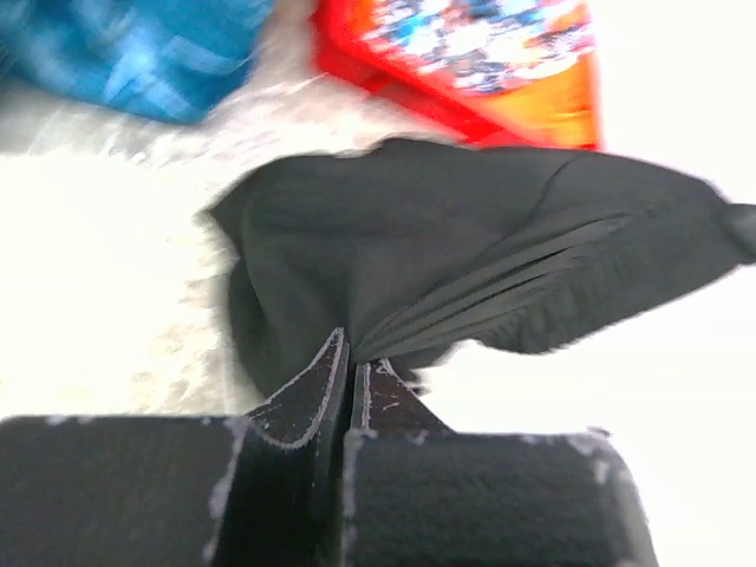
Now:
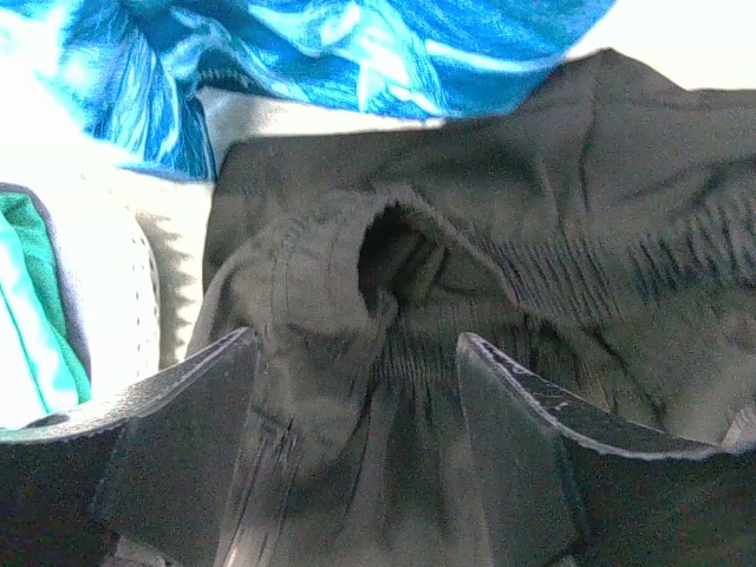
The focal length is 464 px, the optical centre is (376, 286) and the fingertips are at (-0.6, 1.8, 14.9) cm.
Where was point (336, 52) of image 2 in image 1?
[113, 42]
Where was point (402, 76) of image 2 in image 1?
[145, 70]
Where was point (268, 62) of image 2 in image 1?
[58, 36]
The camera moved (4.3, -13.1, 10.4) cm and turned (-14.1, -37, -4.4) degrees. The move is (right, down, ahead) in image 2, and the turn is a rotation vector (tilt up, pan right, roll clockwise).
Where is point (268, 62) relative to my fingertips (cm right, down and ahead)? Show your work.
Same point in image 1: (58, 36)
Lens distortion: small
Without the rotation = (58, 36) rotated by (14.1, 37, 4.4) degrees = (401, -83)
Parallax in y = -83 - 62 = -145 px
Pixels from centre = -83 - 286 = -369 px
Depth = (focal length * move down - pixels from centre * move ahead) / parallax = (464 * (-13.1) - (-369) * 10.4) / (-145) = (-6078.4 - (-3837.6)) / (-145) = -2240.8 / (-145) = 15.5 cm
Right of the camera = (x - centre x) * depth / focal length = (268 - 376) * 15.5 / 464 = -3.6 cm
Down from the camera = (y - centre y) * depth / focal length = (62 - 286) * 15.5 / 464 = -7.5 cm
Offset = (right, down, depth) - fingertips = (-3.6, -7.5, 15.5) - (-0.6, 1.8, 14.9) = (-3.0, -9.3, 0.6) cm
Is that point where the fingertips would close? no
